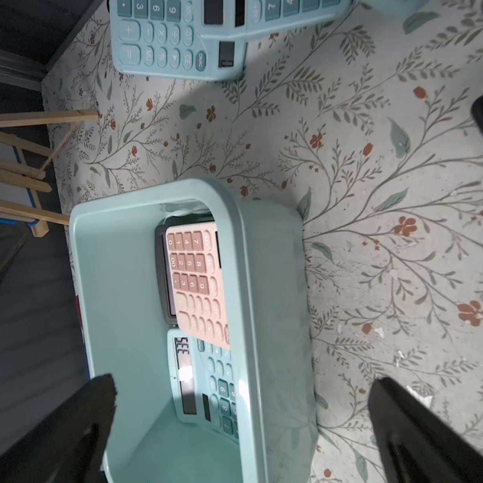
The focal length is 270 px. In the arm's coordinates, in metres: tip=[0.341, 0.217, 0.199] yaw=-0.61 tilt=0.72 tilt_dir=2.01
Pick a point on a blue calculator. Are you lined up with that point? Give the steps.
Blue calculator: at (198, 361)
Going straight down, the gripper lands at: (373, 275)
Gap right in the image ≈ -0.181 m
Gap up in the image ≈ -0.119 m
Image right, in the arm's axes = (cos(yaw), sin(yaw)) = (cos(-0.61), sin(-0.61)) = (0.820, -0.573)
Image up, in the arm's axes = (-sin(yaw), cos(yaw)) = (0.573, 0.820)
Move = gap right × image right + gap up × image up = -0.181 × (0.820, -0.573) + (-0.119) × (0.573, 0.820) = (-0.217, 0.006) m
New position = tip + move = (0.341, 0.217) + (-0.217, 0.006) = (0.124, 0.223) m
Length of the move = √((-0.217)² + 0.006²) = 0.217 m
Lined up (within 0.02 m)? 0.217 ≥ 0.02, so no
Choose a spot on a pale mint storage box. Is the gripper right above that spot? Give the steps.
Pale mint storage box: at (158, 450)
Going straight down, the gripper lands at: (373, 275)
Gap right in the image ≈ -0.199 m
Gap up in the image ≈ -0.207 m
Image right, in the arm's axes = (cos(yaw), sin(yaw)) = (cos(-0.61), sin(-0.61)) = (0.820, -0.573)
Image up, in the arm's axes = (-sin(yaw), cos(yaw)) = (0.573, 0.820)
Move = gap right × image right + gap up × image up = -0.199 × (0.820, -0.573) + (-0.207) × (0.573, 0.820) = (-0.282, -0.056) m
New position = tip + move = (0.341, 0.217) + (-0.282, -0.056) = (0.059, 0.161) m
Length of the move = √((-0.282)² + (-0.056)²) = 0.288 m
Lined up (within 0.02 m)? 0.288 ≥ 0.02, so no
